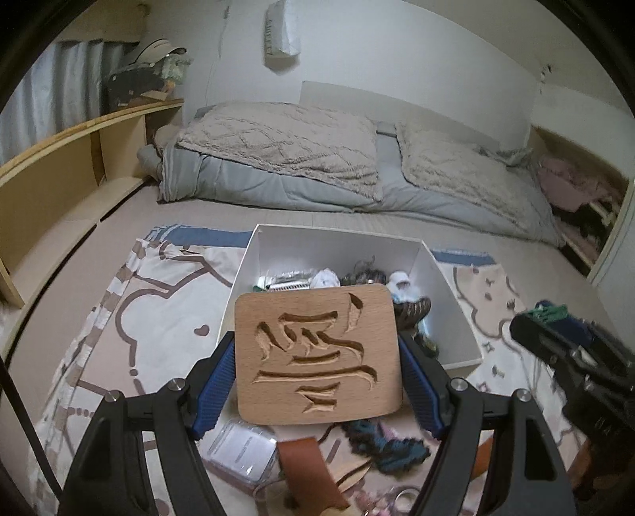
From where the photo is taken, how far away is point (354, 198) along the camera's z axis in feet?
2.447

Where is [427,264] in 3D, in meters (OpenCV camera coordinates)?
(0.202, -0.015, 0.406)

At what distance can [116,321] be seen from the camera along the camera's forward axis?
30.0 cm

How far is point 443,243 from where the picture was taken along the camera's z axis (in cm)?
69.5

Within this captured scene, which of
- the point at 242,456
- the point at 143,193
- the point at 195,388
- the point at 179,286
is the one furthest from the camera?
the point at 143,193

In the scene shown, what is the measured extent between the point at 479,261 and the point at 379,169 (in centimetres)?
47.1

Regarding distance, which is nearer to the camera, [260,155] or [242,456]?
[242,456]

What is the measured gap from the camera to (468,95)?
2.728 ft

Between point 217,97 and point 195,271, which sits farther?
point 217,97

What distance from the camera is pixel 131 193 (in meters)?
0.668

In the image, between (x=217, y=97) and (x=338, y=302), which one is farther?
(x=217, y=97)

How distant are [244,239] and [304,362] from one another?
0.473 metres

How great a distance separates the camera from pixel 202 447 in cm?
21.7

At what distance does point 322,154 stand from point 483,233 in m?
0.698

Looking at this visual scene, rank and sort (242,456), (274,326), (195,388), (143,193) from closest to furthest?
1. (195,388)
2. (274,326)
3. (242,456)
4. (143,193)

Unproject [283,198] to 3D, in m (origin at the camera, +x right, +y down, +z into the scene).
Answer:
(-0.093, -0.224, 0.712)

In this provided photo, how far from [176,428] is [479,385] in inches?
17.36

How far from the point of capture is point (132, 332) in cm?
30.3

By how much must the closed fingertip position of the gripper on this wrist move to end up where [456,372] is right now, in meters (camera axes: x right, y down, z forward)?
(0.166, 0.082, 0.104)

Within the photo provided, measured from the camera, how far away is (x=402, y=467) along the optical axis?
200mm

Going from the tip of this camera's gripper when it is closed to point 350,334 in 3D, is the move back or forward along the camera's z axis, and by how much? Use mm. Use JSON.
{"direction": "back", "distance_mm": 26}

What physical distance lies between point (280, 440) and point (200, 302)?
265mm

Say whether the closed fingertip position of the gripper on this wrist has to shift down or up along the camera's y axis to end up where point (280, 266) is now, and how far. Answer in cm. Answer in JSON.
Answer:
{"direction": "up", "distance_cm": 4.5}

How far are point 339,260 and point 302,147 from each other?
18.78 inches

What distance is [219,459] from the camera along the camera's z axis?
0.204m

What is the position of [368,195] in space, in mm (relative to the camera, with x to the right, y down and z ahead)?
(172, -250, 750)

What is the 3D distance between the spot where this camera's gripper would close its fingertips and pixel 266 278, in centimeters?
34.1
